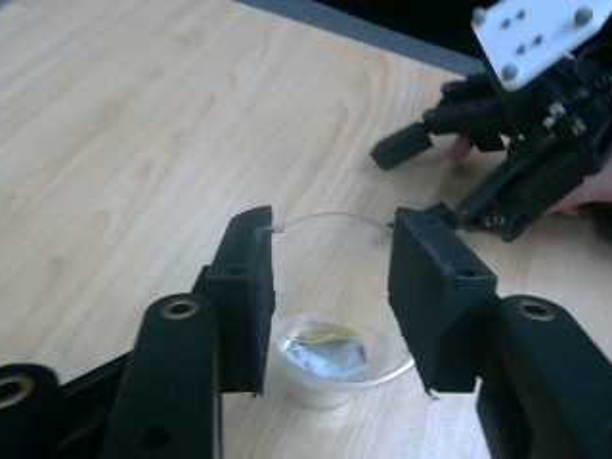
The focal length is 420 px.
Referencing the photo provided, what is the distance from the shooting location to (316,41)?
0.395 m

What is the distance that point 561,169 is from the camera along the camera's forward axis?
216 mm

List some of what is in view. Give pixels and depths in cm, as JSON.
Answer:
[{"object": "yellow-labelled tea bag", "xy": [324, 349], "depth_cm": 23.2}]

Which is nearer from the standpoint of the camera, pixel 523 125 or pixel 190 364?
pixel 190 364

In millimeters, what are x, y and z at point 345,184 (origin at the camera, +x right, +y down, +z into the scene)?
(28, -32, 302)

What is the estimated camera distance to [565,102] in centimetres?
20.2

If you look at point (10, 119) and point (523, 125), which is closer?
point (523, 125)

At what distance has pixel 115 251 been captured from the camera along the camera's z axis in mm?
260

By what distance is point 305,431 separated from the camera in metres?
0.211

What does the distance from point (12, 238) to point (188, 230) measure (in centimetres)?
11.3

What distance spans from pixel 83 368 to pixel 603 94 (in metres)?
0.303

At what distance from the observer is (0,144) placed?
11.92 inches

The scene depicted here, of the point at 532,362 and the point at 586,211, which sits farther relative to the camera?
the point at 586,211

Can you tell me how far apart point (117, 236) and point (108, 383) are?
0.220 m

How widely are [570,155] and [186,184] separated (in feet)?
0.765

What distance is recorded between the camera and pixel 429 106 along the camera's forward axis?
35.4 cm

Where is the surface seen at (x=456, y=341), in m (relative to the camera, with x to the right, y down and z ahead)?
(0.029, 0.022, 0.081)

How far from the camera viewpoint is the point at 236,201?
0.941 feet
